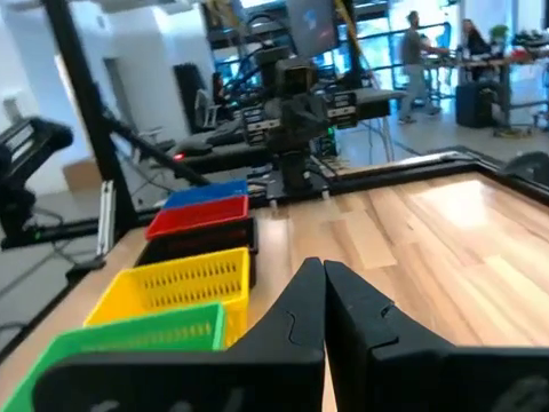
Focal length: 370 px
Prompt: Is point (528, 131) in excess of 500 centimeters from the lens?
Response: no

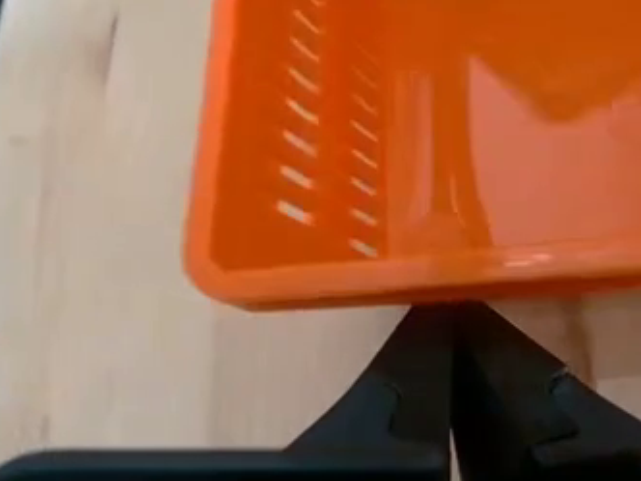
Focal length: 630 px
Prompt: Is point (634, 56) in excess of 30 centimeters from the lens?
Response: no

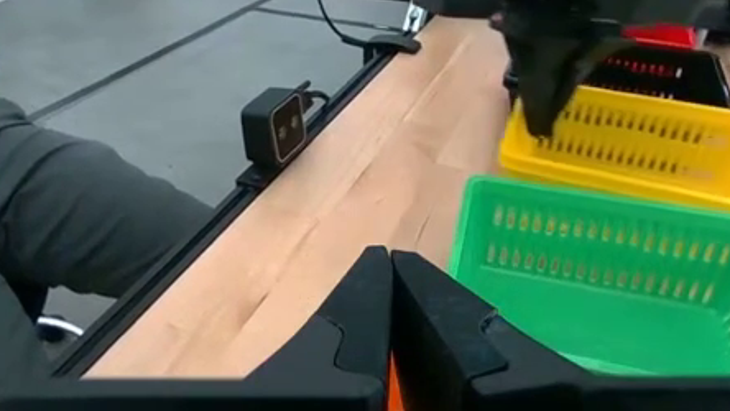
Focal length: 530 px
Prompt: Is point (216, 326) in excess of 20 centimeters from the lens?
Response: yes

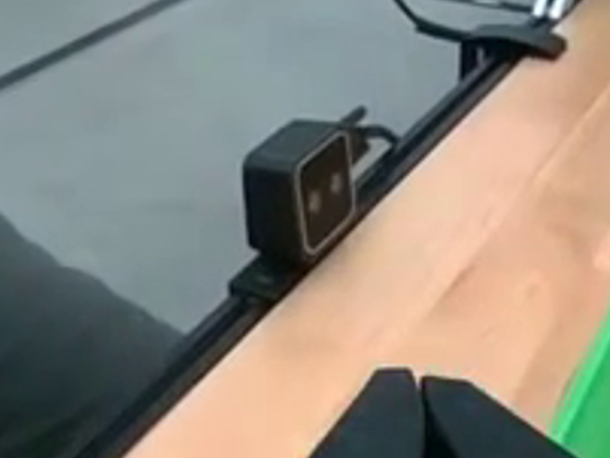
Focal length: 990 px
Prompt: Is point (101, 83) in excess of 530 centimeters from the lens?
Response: no

